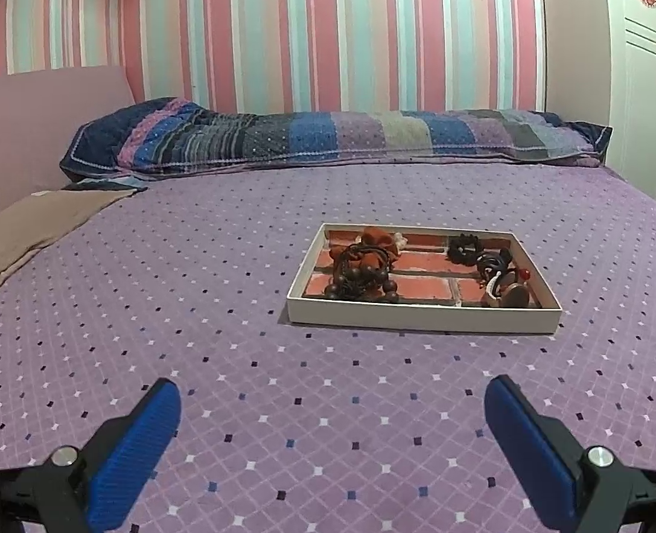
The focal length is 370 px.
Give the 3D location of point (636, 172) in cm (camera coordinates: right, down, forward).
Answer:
(135.9, -41.6, 118.1)

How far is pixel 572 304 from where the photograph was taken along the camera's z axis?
17.15 inches

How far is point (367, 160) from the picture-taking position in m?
1.196

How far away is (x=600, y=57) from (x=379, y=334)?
5.207ft

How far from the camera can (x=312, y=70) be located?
166.2 centimetres

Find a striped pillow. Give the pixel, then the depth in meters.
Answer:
(330, 139), 1.206 meters

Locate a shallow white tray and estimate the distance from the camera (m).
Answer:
(420, 322), 0.408 m

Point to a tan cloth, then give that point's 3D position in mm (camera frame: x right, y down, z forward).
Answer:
(10,236), at (-804, -78, 684)

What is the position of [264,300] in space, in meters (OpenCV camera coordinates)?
(-0.084, 0.046, 0.488)

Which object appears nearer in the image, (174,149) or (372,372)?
(372,372)

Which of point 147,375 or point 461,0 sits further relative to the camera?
point 461,0

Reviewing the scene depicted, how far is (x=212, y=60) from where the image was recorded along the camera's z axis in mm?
1640

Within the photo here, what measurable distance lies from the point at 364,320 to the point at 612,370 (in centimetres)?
29.6

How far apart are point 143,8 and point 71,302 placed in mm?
1864

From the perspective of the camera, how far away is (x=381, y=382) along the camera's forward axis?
0.342 m

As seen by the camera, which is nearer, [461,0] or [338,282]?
[338,282]

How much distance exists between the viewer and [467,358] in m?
0.362

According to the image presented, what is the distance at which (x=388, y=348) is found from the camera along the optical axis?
0.388 metres

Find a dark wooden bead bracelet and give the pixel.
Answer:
[360,278]

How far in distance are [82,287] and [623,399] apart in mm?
773

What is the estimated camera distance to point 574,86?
4.331 ft
